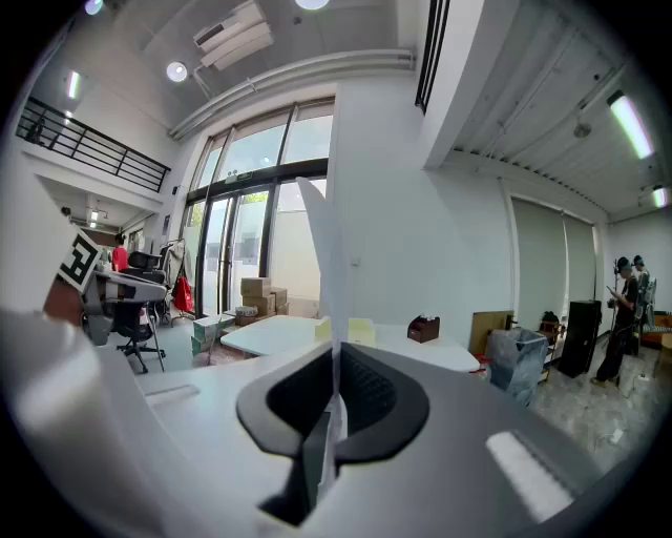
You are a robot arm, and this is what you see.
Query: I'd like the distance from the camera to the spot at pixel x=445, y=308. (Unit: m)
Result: 1.458 metres
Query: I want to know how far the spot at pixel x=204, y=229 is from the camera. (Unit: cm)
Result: 251.4 centimetres
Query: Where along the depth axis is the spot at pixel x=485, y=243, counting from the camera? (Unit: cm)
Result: 141.3 centimetres
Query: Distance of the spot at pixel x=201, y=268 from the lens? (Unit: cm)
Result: 246.3 centimetres
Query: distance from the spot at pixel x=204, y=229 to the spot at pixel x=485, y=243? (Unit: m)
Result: 4.455 metres
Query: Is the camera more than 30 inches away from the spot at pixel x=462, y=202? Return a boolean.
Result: true
